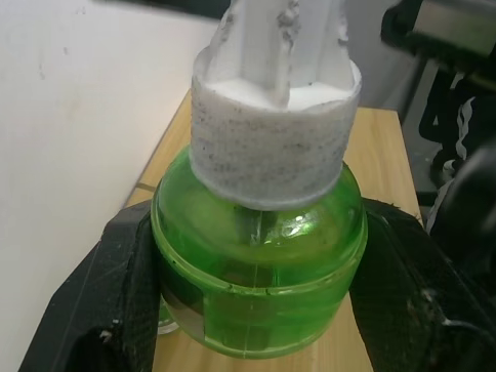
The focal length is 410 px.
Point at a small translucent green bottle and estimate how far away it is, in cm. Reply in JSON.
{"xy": [256, 281], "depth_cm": 6.5}
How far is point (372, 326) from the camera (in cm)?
7.4
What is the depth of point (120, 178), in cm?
39.6
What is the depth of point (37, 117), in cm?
26.0
